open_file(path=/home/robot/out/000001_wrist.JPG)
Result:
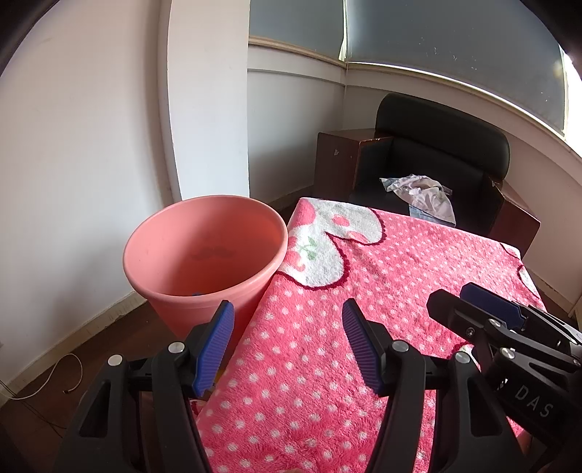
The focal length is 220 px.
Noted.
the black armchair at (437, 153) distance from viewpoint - 91.6 centimetres
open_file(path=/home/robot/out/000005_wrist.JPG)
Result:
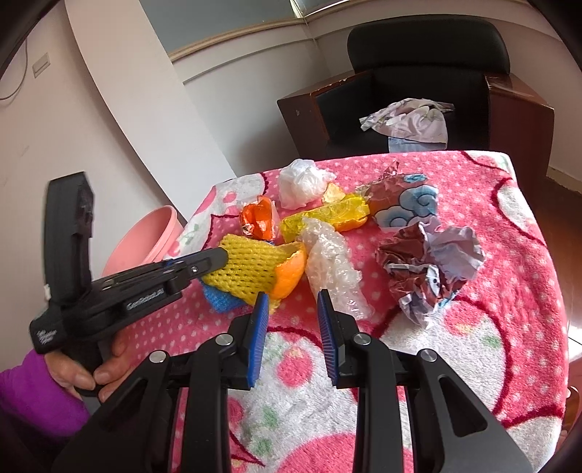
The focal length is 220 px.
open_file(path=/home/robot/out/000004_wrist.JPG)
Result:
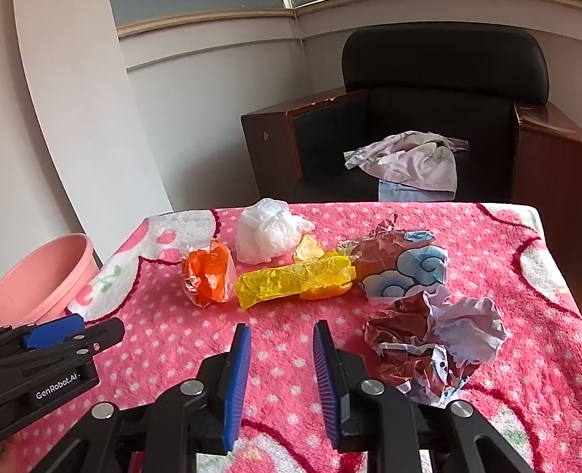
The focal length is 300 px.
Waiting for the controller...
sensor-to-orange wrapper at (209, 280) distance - 23.2 centimetres
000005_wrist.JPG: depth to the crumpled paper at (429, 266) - 13.1 centimetres
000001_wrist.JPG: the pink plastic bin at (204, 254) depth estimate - 41.0 centimetres
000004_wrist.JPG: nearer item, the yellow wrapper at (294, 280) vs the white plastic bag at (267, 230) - The yellow wrapper
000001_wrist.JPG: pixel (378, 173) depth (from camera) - 98.4 centimetres
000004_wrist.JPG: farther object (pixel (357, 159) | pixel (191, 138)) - Pixel (191, 138)
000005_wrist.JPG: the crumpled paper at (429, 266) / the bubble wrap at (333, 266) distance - 7.0 centimetres
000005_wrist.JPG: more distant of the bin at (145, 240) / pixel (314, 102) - Pixel (314, 102)
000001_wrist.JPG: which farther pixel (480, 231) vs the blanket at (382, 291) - Pixel (480, 231)
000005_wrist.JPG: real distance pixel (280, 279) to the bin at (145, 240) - 47.3 centimetres
